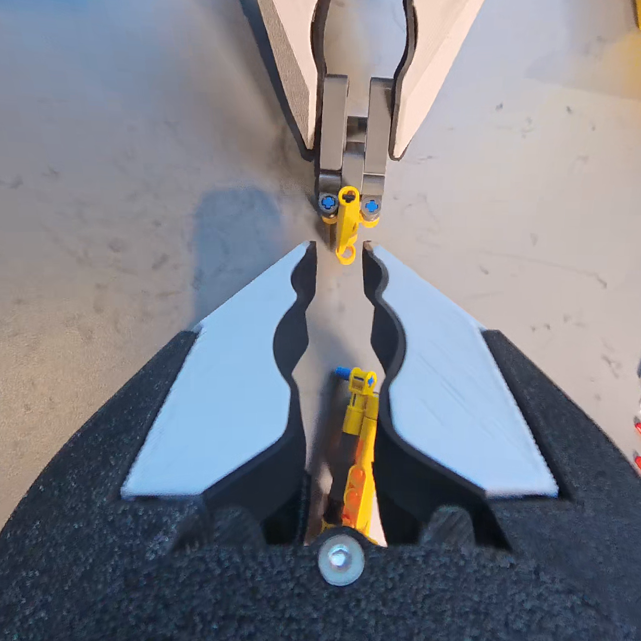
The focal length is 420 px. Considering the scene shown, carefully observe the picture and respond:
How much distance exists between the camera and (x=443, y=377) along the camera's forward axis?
0.082 metres

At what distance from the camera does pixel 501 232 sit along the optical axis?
0.200m

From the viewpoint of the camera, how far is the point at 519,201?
0.204 metres

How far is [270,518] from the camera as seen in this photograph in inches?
6.30

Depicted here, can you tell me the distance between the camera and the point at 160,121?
0.487 ft

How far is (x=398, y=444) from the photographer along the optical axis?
0.235 ft

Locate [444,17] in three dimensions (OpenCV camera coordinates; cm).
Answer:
(3.7, -9.1, 11.5)

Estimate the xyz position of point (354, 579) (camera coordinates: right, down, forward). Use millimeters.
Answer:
(5, 31, 54)

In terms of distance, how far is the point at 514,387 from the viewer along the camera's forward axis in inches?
3.14

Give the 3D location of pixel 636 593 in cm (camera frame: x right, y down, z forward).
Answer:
(3.9, 3.3, 5.3)

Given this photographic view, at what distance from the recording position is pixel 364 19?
0.175 m

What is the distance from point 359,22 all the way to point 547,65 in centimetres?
11.5

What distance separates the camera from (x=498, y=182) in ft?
0.655
